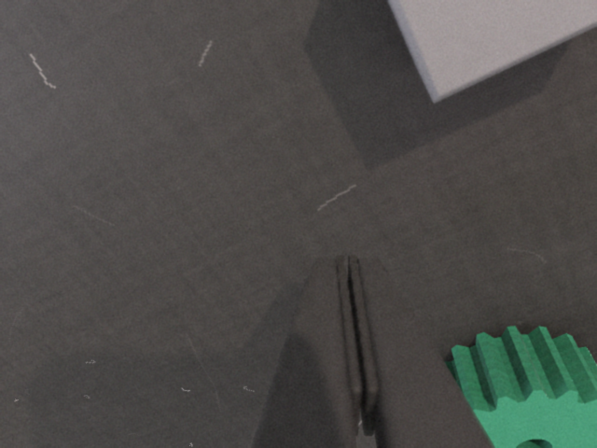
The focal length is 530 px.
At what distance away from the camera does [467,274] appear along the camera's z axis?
0.14m

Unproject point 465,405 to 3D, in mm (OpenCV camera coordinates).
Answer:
(25, 27, 80)

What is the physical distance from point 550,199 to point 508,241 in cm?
1.4

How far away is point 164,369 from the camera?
0.16m

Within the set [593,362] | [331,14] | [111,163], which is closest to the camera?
[331,14]

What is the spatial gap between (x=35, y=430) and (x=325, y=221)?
13.1 centimetres

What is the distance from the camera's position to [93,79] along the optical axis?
11.2 cm

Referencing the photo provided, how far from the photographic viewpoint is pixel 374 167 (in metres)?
0.12

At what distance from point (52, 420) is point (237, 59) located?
141 millimetres

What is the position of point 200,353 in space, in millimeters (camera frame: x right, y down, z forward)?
(-29, 38, 157)

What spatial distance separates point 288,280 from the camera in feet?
0.46

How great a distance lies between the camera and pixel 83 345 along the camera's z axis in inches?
6.19

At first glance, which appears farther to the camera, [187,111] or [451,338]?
[451,338]

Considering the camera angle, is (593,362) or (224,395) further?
(224,395)

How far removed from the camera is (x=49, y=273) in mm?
142

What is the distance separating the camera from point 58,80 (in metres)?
0.11

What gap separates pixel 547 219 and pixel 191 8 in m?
0.09
